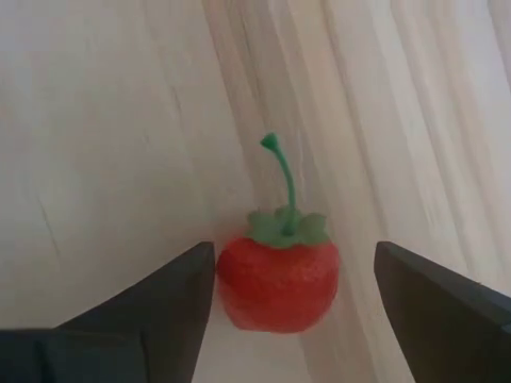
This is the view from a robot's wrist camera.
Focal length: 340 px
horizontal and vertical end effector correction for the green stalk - 1.0 cm left and 2.7 cm up
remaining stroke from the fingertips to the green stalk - 3.6 cm
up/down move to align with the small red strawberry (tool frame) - 0.5 cm down
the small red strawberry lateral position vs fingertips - 0.7 cm left
